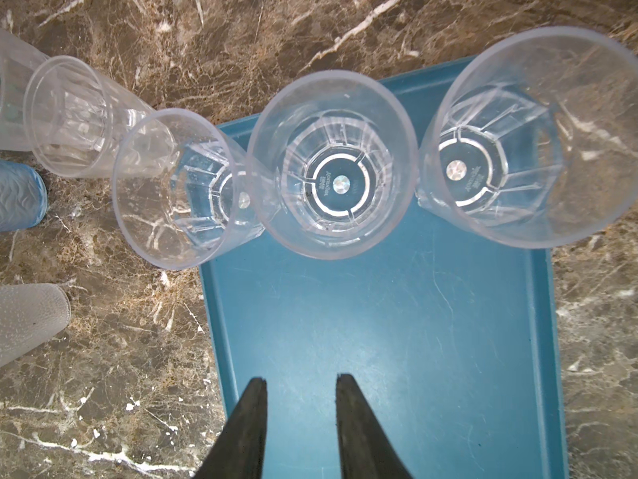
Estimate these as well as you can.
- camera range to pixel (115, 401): 28.6cm
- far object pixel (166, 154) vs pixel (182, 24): pixel (182, 24)
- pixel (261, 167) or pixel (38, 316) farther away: pixel (38, 316)
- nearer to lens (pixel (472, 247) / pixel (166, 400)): pixel (472, 247)
